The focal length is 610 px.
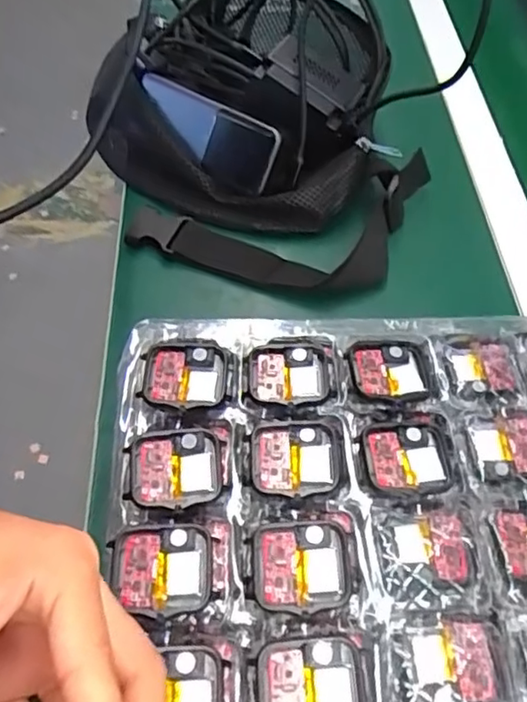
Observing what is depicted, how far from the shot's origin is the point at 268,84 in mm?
457

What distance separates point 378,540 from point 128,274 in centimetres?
28.0

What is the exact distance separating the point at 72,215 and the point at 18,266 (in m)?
0.176

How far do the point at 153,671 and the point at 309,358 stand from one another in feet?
0.547

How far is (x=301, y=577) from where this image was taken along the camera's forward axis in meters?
0.276

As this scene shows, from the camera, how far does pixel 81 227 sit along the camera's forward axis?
1.379m

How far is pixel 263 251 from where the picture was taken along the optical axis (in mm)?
463

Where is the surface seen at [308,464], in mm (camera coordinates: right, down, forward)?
(23, 56, 303)

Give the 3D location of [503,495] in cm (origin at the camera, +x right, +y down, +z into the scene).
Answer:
(12.0, 7.2, 30.3)

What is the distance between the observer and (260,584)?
0.901 feet

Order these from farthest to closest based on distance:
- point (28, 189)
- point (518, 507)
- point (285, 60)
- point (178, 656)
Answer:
point (28, 189) > point (285, 60) > point (518, 507) > point (178, 656)

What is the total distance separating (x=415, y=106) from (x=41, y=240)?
105.1cm

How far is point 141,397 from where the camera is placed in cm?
32.0

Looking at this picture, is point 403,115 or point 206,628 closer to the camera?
point 206,628

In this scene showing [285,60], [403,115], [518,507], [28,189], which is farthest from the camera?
[28,189]

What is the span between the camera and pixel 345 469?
30.3 centimetres

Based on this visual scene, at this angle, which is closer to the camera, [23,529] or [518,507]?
[23,529]

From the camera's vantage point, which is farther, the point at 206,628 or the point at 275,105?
the point at 275,105

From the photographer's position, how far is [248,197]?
1.532ft

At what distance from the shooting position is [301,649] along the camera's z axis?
10.16 inches

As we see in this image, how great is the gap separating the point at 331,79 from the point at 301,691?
1.339 ft

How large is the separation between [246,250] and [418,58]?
0.376m

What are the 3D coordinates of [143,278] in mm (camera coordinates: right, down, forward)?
(-91, -55, 464)
